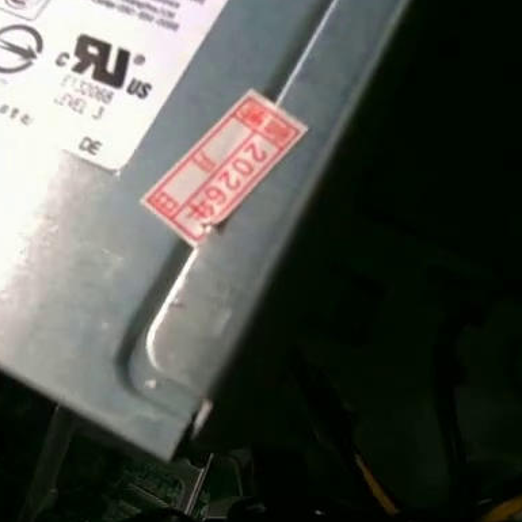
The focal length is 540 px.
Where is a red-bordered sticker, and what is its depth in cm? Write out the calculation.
Location: (223, 168)
Edges: (169, 224), (279, 110)
Apparent size = √((279 - 169)² + (224 - 110)²) = 158 px
True size ≈ 1.5 cm
Distance from the camera = focal length · true size / apparent size = 540 · 1.5 / 158 = 5.1 cm
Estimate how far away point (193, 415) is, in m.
0.041
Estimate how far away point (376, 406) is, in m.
0.187
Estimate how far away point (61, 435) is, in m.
0.174
